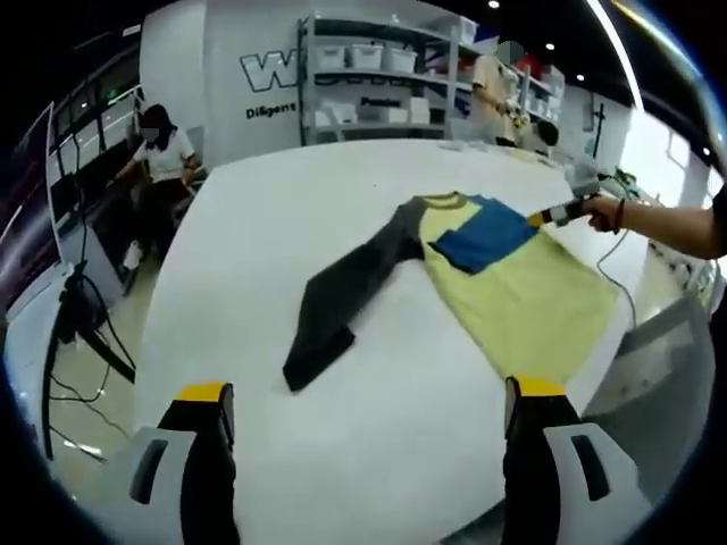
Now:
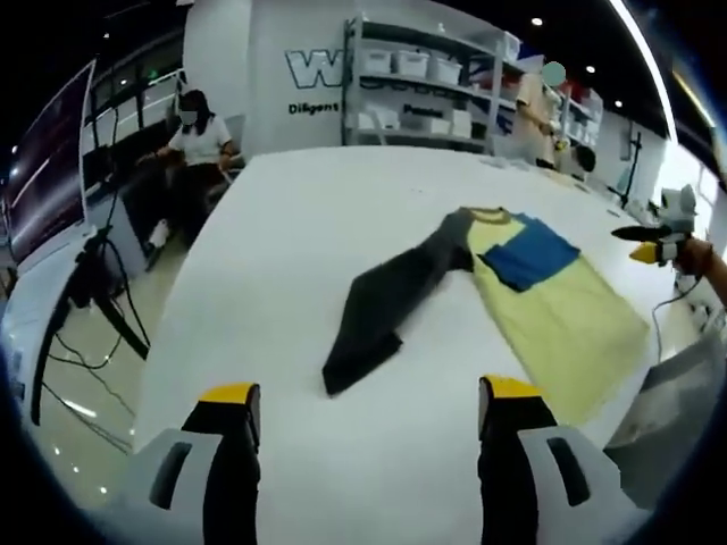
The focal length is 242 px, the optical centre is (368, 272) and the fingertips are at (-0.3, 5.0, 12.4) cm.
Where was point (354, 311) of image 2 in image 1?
[309, 311]
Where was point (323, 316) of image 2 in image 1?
[282, 318]
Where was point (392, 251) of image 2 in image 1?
[344, 250]
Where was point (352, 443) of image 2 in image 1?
[317, 434]
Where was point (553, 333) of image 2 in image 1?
[509, 310]
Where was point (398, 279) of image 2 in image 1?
[348, 277]
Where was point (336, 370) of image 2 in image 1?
[295, 367]
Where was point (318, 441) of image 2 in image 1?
[287, 435]
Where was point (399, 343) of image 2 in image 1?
[352, 337]
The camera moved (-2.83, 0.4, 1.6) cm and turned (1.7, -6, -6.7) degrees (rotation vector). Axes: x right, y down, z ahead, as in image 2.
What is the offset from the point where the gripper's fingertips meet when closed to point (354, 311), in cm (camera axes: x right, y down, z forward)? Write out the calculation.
Match in image 1: (309, 311)
Lens distortion: too large to triangulate
Depth ≈ 23.7 cm
Right of the camera = (x - centre x) × depth / focal length = (354 - 368) × 23.7 / 242 = -1.4 cm
Down from the camera = (y - centre y) × depth / focal length = (311 - 272) × 23.7 / 242 = 3.8 cm
Offset = (right, down, depth) - fingertips = (-1.4, 3.8, 23.7) - (-0.3, 5.0, 12.4) = (-1.1, -1.2, 11.3) cm
Between the fingers? no
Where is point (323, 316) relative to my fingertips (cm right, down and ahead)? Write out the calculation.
Match in image 1: (282, 318)
Lens distortion: too large to triangulate
Depth ≈ 25.0 cm
Right of the camera ≈ -4.8 cm
Down from the camera ≈ 4.7 cm
Offset = (right, down, depth) - fingertips = (-4.8, 4.7, 25.0) - (-0.3, 5.0, 12.4) = (-4.5, -0.3, 12.6) cm
Between the fingers? no
